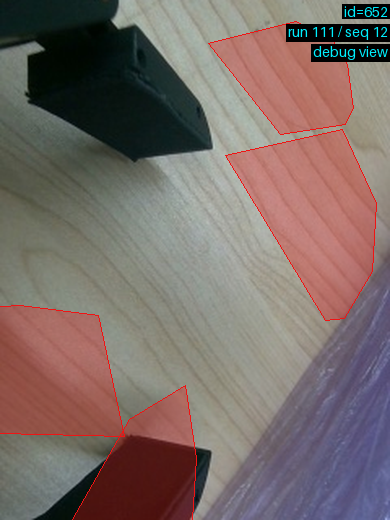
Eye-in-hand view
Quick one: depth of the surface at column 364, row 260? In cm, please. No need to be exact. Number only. 14
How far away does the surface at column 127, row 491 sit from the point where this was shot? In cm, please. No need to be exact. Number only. 7
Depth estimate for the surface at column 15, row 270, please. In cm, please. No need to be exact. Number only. 9
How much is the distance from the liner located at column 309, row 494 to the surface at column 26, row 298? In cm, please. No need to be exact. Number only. 12
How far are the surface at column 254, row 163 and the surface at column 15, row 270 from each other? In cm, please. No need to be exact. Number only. 8
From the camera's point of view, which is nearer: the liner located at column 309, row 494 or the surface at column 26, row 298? surface at column 26, row 298
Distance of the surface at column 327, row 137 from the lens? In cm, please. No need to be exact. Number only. 13
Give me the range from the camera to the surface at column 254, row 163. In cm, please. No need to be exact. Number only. 12
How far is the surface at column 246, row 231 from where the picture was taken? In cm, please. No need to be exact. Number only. 12
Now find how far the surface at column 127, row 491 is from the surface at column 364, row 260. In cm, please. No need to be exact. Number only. 12
